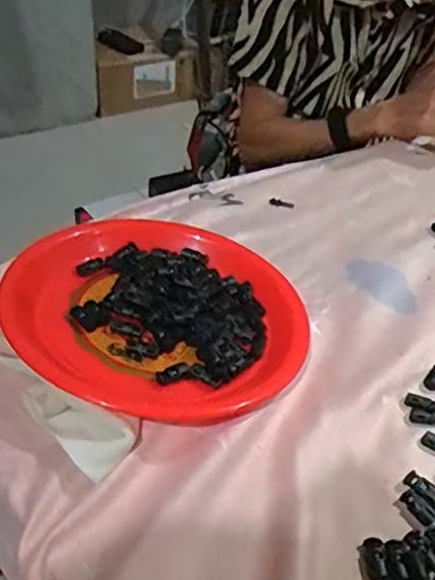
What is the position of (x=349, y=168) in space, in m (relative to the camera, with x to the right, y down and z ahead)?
(0.168, -0.153, 0.774)

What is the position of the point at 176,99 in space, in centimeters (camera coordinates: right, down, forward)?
(-12.6, -57.8, 187.0)

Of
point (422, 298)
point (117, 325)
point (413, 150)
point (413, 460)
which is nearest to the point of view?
point (413, 460)

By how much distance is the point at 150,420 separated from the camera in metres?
0.433

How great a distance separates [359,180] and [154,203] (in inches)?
10.32

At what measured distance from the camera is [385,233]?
0.662 meters

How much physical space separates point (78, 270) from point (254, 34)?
20.35 inches

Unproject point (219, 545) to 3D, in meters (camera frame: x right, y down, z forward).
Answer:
(0.002, 0.169, 0.374)

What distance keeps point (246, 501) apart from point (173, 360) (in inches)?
5.21

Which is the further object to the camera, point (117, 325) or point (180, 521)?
point (117, 325)

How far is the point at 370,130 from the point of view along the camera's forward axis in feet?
2.790

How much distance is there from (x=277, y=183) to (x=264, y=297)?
212 millimetres

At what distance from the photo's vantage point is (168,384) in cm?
45.4

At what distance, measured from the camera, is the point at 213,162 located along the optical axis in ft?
3.706

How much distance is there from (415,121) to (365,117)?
0.076 meters

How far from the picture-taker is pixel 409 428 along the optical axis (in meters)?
0.464

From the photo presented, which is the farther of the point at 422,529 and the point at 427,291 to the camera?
the point at 427,291

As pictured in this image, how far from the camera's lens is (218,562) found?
36.6 centimetres

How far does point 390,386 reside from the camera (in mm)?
492

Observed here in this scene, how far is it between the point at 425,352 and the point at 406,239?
0.575 ft

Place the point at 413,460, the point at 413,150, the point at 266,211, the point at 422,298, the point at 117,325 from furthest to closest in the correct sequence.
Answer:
the point at 413,150
the point at 266,211
the point at 422,298
the point at 117,325
the point at 413,460

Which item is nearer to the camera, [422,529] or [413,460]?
[422,529]

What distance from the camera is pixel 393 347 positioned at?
1.726 feet
